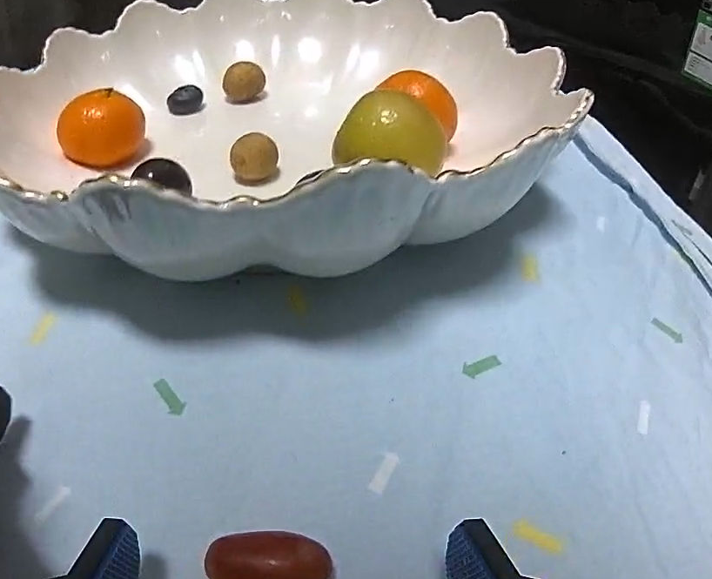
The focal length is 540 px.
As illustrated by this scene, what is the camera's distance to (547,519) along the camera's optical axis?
13.6cm

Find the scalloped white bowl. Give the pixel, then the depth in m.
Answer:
[198, 242], 0.145 m

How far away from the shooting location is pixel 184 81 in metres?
0.316

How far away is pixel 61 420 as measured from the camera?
148mm

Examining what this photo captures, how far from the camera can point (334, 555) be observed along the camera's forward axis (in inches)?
4.91

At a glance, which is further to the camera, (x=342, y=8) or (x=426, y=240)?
(x=342, y=8)

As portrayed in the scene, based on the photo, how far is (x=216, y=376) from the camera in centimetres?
16.6

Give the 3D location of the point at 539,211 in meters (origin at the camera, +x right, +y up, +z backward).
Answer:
(0.089, 0.040, -0.250)

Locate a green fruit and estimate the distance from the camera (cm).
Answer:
[390, 133], 20.6 cm

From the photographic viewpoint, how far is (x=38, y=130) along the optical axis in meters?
0.233

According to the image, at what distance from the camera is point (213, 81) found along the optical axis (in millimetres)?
322

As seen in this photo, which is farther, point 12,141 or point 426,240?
point 12,141

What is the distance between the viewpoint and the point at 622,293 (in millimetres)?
212

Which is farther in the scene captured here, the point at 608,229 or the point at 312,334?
the point at 608,229

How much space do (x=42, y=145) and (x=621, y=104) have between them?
468 millimetres

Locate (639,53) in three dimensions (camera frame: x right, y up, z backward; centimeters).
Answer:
(25.6, 22.0, -40.1)

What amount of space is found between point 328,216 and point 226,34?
0.253 meters

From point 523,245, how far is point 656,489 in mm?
119

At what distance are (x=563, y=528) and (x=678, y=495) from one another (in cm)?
4.7
